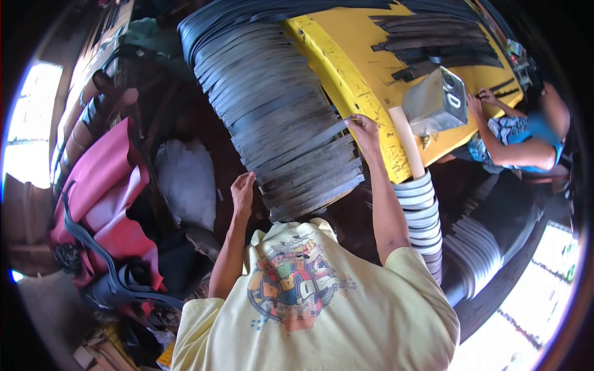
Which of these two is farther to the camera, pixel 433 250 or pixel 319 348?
pixel 433 250

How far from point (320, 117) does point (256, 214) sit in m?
0.942

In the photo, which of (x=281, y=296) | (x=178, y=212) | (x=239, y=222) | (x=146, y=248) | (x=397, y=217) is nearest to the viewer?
(x=281, y=296)

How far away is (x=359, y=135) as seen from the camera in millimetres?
444

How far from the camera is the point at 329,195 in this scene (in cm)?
59.5

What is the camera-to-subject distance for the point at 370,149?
1.408ft

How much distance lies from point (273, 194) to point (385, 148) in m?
0.389

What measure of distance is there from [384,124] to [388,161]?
125 mm

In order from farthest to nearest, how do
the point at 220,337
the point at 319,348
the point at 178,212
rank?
the point at 178,212, the point at 220,337, the point at 319,348

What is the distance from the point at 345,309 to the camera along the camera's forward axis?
20.4 cm

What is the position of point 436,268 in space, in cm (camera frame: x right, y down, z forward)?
(59.3, 30.0, 58.4)

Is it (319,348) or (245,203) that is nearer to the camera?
(319,348)

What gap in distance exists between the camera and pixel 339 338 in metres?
0.167

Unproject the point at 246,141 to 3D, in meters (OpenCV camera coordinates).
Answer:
(-0.149, -0.171, 0.567)

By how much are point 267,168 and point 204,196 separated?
83.3 cm

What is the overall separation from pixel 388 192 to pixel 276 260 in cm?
29.4

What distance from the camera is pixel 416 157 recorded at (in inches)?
20.60

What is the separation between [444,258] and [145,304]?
157.9 cm

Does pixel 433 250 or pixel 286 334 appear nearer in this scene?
pixel 286 334

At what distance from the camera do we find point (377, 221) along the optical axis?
1.383 ft

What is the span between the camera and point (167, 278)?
60.3 cm

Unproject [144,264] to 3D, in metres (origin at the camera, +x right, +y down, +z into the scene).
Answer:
(-0.646, 0.294, 0.596)

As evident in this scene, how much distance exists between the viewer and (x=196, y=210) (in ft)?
3.928
